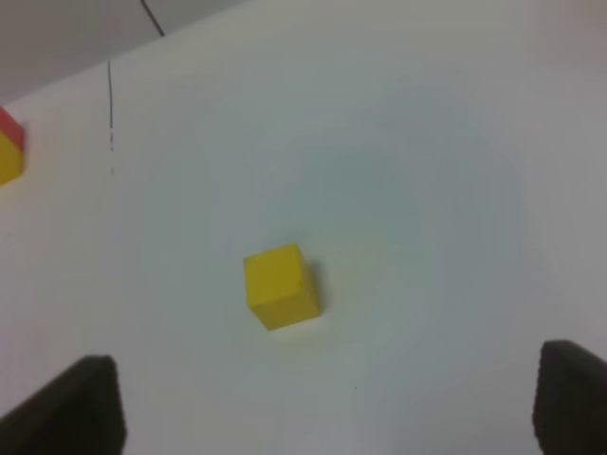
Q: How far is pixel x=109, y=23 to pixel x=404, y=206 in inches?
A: 17.2
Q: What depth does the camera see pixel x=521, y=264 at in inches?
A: 16.0
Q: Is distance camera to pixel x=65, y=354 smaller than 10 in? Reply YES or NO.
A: NO.
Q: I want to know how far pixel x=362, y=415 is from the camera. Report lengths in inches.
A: 14.6
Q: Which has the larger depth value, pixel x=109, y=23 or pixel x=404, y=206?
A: pixel x=109, y=23
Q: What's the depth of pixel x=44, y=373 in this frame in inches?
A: 17.8
